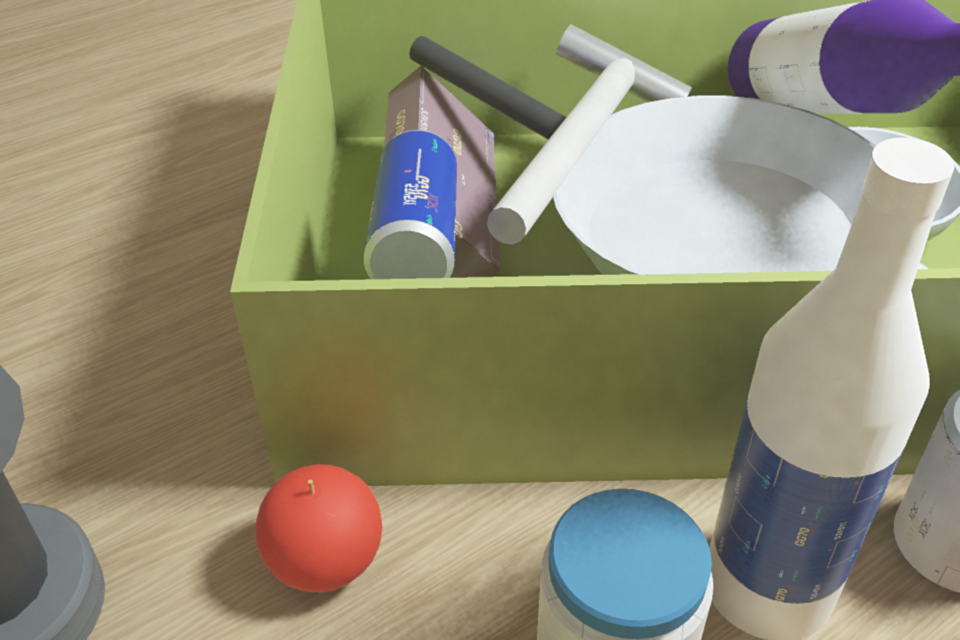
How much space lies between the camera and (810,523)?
50.6 cm

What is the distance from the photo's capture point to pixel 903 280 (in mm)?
426

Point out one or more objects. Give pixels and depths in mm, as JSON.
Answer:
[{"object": "can", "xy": [413, 209], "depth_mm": 602}, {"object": "bottle", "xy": [829, 411], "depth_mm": 455}]

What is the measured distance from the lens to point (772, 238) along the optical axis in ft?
2.396

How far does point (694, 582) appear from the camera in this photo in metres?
0.474

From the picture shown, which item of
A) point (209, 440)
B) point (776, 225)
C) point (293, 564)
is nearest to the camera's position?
point (293, 564)

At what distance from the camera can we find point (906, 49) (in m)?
0.641

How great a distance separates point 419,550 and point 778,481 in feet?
0.759

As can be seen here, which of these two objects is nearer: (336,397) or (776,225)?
(336,397)

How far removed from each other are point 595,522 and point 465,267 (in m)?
0.310

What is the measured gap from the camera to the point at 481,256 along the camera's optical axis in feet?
2.498

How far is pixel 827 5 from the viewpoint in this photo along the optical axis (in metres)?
0.863

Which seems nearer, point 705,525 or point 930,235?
point 705,525

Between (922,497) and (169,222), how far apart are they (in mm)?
607

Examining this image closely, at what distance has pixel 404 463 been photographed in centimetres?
64.8

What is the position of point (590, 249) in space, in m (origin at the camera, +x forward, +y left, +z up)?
(0.670, -0.072, 0.046)

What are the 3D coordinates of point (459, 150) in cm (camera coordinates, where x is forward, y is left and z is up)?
(82.6, 1.6, 13.5)

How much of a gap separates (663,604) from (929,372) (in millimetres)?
243
